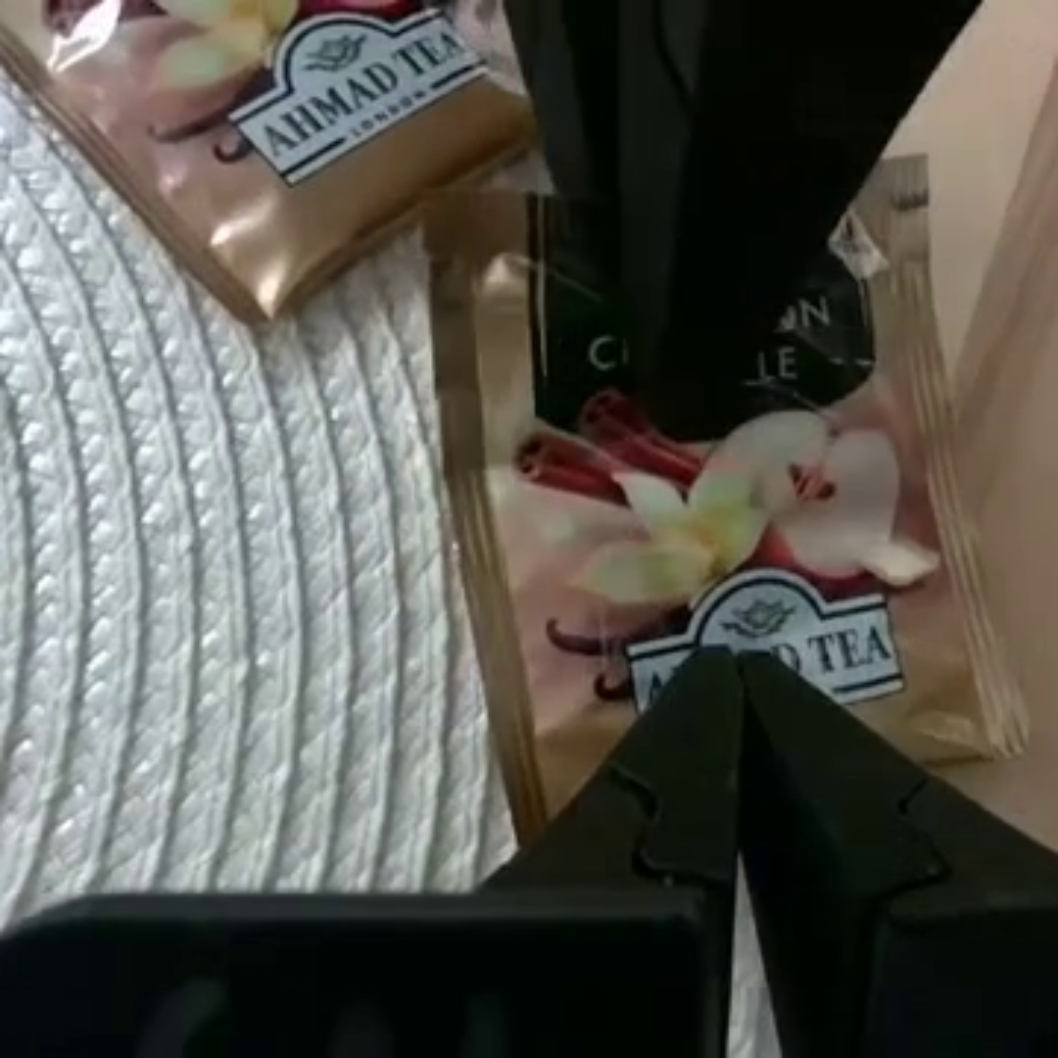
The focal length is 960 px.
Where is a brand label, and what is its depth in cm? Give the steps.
Location: (765, 612)
Opposite edges: (659, 639), (891, 636)
Span in pixels = √((891 - 659)² + (639 - 636)²) = 232 px
Physical span ≈ 2.5 cm
Depth = focal length × physical span / span in pixels = 960 × 2.5 / 232 = 10.3 cm
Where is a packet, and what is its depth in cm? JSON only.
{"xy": [753, 539], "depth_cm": 10.4}
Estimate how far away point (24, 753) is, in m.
0.087
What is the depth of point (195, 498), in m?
0.096
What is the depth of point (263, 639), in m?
0.095
